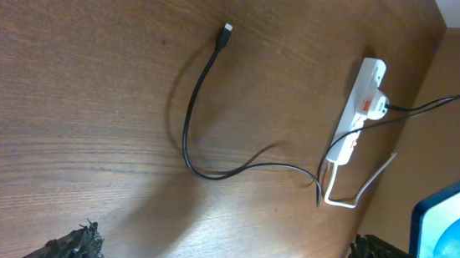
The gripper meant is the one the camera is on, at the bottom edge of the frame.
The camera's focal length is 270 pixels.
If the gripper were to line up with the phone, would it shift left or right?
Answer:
Right, judging by the image.
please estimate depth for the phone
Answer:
Maybe 188 mm.
